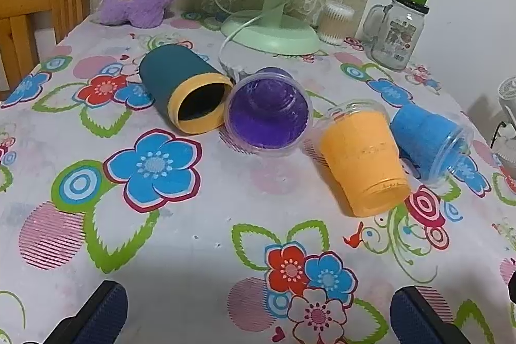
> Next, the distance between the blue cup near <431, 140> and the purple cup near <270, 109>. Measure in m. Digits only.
0.177
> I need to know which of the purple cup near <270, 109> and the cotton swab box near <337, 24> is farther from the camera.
cotton swab box
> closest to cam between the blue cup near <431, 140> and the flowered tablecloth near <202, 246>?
flowered tablecloth
